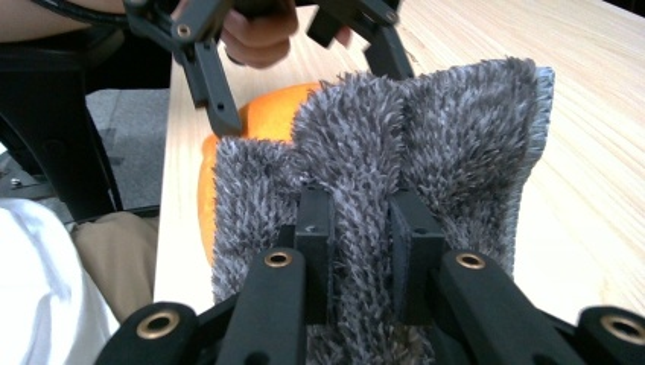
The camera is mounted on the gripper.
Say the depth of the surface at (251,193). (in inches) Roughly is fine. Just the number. 4
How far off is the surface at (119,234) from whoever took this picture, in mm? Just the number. 305
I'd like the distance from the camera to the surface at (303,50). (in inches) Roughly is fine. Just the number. 15
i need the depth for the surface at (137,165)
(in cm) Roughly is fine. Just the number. 123
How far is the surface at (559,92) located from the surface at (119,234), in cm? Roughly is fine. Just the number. 44
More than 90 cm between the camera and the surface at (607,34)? nope
